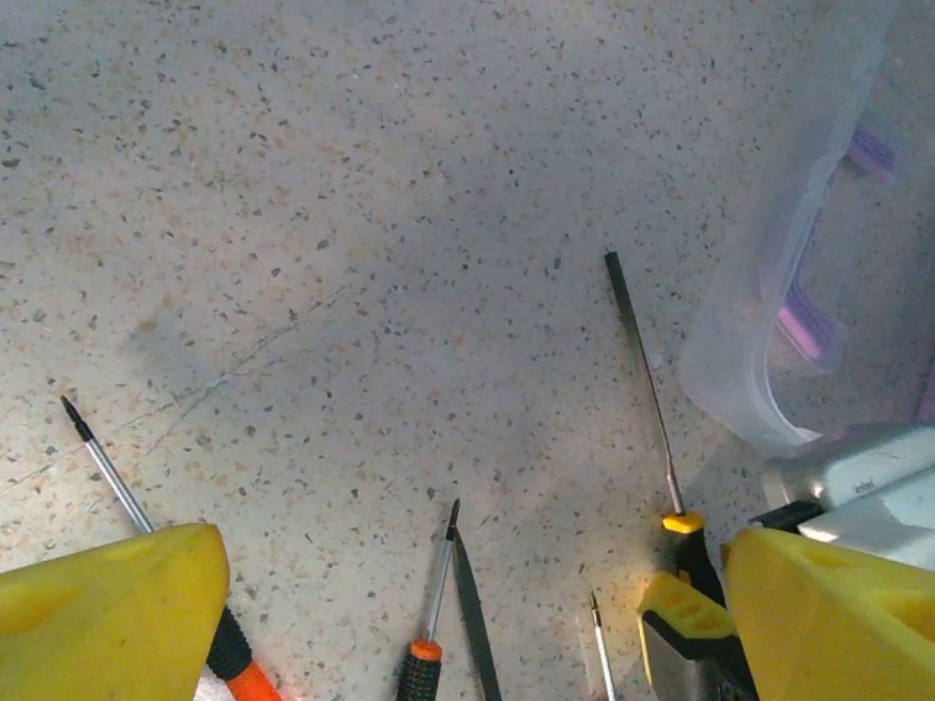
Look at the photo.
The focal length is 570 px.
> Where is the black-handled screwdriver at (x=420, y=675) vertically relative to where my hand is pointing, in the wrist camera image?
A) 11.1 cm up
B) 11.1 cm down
B
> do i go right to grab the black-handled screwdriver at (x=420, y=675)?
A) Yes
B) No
B
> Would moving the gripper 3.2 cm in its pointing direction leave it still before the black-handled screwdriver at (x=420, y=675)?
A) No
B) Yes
B
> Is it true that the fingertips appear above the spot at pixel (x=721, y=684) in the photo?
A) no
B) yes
B
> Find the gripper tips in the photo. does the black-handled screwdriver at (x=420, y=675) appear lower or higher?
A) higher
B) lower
B
